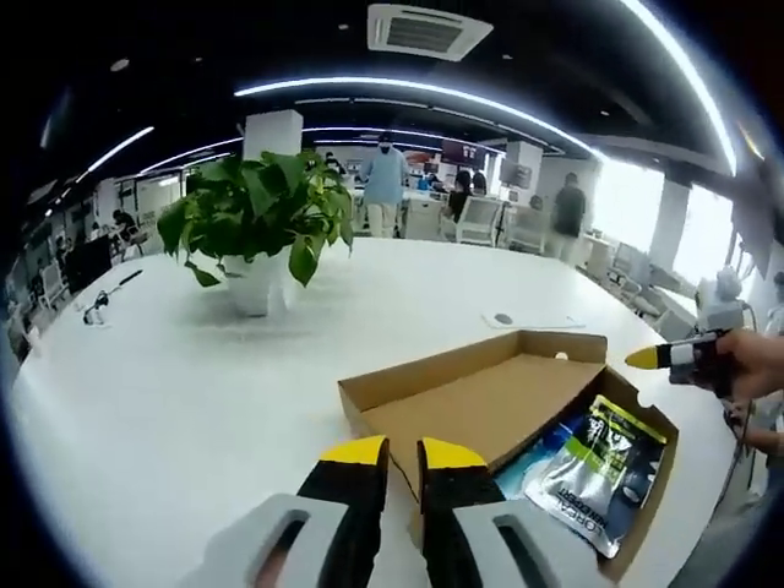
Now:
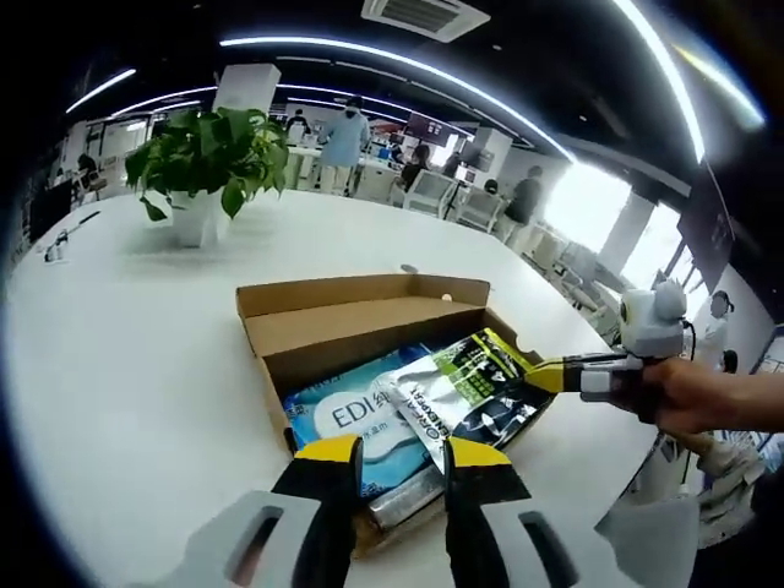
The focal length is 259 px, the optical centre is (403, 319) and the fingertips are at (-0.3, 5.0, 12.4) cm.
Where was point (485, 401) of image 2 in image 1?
[622, 474]
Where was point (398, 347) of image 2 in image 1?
[541, 435]
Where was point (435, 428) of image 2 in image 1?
[590, 519]
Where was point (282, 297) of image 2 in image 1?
[390, 385]
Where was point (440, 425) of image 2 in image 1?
[594, 514]
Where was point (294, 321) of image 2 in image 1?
[411, 412]
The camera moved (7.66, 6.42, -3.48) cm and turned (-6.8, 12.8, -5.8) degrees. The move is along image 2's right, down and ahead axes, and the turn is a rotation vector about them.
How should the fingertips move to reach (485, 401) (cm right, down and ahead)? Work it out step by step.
In image 1: (622, 474)
Lens distortion: too large to triangulate
Depth ≈ 23.4 cm
Right of the camera ≈ 8.0 cm
Down from the camera ≈ 8.0 cm
From the fingertips = (right, down, depth) - fingertips = (8.0, 8.0, 23.4) - (-0.3, 5.0, 12.4) = (8.3, 3.0, 11.0) cm
Between the fingers? no
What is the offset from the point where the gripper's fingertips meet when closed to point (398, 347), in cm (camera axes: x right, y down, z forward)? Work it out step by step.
In image 1: (541, 435)
Lens distortion: too large to triangulate
Depth ≈ 27.2 cm
Right of the camera = (x - centre x) · depth / focal length = (398 - 403) · 27.2 / 259 = -0.5 cm
Down from the camera = (y - centre y) · depth / focal length = (347 - 319) · 27.2 / 259 = 2.9 cm
From the fingertips = (right, down, depth) - fingertips = (-0.5, 2.9, 27.2) - (-0.3, 5.0, 12.4) = (-0.2, -2.1, 14.8) cm
Between the fingers? no
